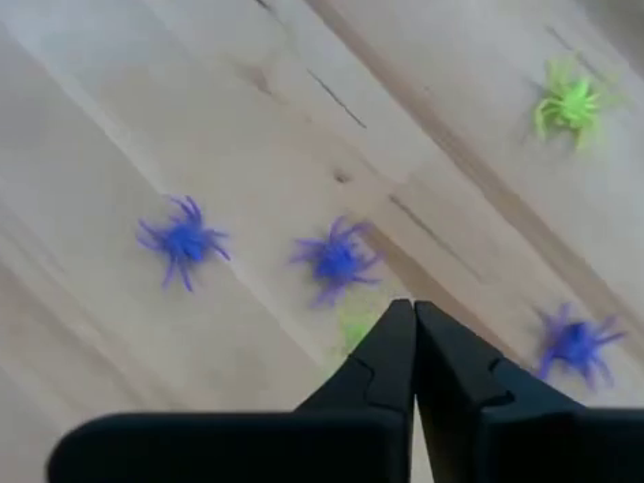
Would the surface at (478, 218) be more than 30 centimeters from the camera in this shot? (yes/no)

no

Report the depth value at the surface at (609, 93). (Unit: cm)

I'd say 14.8 centimeters.

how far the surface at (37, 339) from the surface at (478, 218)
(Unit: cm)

Around 17.3 centimeters.

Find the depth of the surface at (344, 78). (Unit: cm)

16.2 centimeters or so.

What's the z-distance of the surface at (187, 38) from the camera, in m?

About 0.170 meters from the camera.

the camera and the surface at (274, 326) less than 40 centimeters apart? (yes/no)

yes

